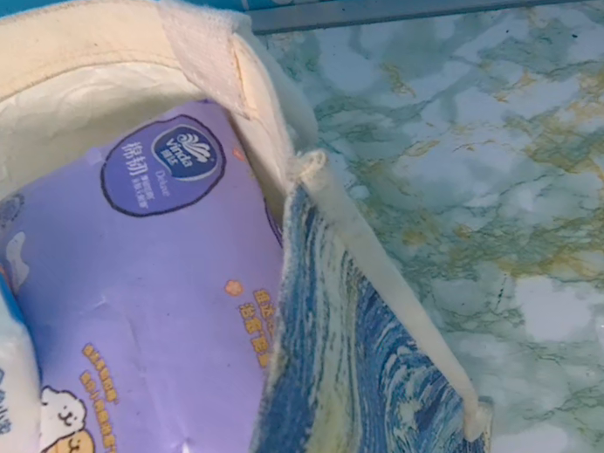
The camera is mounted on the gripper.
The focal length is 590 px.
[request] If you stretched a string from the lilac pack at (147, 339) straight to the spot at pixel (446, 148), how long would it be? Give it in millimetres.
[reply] 330 mm or so.
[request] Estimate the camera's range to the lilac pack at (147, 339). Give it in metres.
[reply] 0.160 m or so.
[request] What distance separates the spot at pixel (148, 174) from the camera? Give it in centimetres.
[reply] Depth: 18.8 cm.
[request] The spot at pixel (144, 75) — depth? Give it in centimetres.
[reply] 23.8 cm or so.
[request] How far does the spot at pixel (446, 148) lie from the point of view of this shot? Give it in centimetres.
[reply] The camera is 44.3 cm from the spot at pixel (446, 148).
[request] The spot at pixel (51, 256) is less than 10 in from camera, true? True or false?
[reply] true
